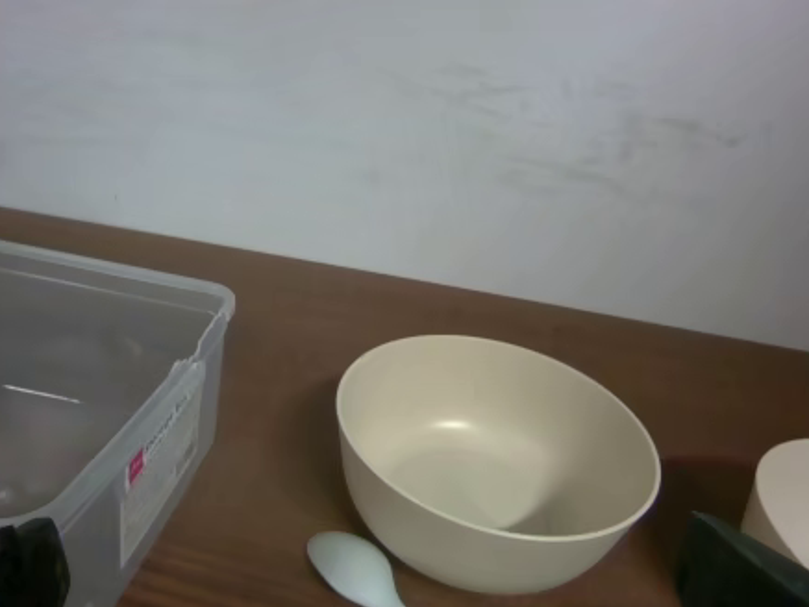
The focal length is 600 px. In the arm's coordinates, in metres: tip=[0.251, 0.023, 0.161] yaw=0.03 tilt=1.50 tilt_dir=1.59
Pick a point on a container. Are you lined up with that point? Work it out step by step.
Container: at (34, 413)
Where the gripper would land if lowered vertically: below the picture
Error right in the picture ~ -0.180 m
Error up in the picture ~ 0.233 m
Picture right, in the arm's axes = (cos(yaw), sin(yaw)) = (cos(0.03), sin(0.03)) = (1.000, 0.030)
Picture up, in the arm's axes = (-sin(yaw), cos(yaw)) = (-0.030, 1.000)
Move = error right * picture right + error up * picture up = -0.180 * (1.000, 0.030) + 0.233 * (-0.030, 1.000) = (-0.187, 0.228) m
Target = tip + move = (0.251, 0.023) + (-0.187, 0.228) = (0.064, 0.251) m
Length of the move = sqrt((-0.187)**2 + 0.228**2) = 0.295 m
Lined up (within 0.02 m)? 0.295 >= 0.02, so no
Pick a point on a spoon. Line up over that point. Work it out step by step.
Spoon: at (350, 563)
Where the gripper would land if lowered vertically: below the picture
Error right in the picture ~ 0.017 m
Error up in the picture ~ 0.137 m
Picture right, in the arm's axes = (cos(yaw), sin(yaw)) = (cos(0.03), sin(0.03)) = (1.000, 0.030)
Picture up, in the arm's axes = (-sin(yaw), cos(yaw)) = (-0.030, 1.000)
Move = error right * picture right + error up * picture up = 0.017 * (1.000, 0.030) + 0.137 * (-0.030, 1.000) = (0.013, 0.138) m
Target = tip + move = (0.251, 0.023) + (0.013, 0.138) = (0.264, 0.161) m
Length of the move = sqrt(0.013**2 + 0.138**2) = 0.139 m
Lined up before moving (within 0.02 m)? 0.139 >= 0.02, so no
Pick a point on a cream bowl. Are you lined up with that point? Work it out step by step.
Cream bowl: at (502, 469)
Where the gripper would land if lowered vertically: below the picture
Error right in the picture ~ 0.113 m
Error up in the picture ~ 0.224 m
Picture right, in the arm's axes = (cos(yaw), sin(yaw)) = (cos(0.03), sin(0.03)) = (1.000, 0.030)
Picture up, in the arm's axes = (-sin(yaw), cos(yaw)) = (-0.030, 1.000)
Move = error right * picture right + error up * picture up = 0.113 * (1.000, 0.030) + 0.224 * (-0.030, 1.000) = (0.106, 0.227) m
Target = tip + move = (0.251, 0.023) + (0.106, 0.227) = (0.357, 0.250) m
Length of the move = sqrt(0.106**2 + 0.227**2) = 0.251 m
Lined up (within 0.02 m)? 0.251 >= 0.02, so no
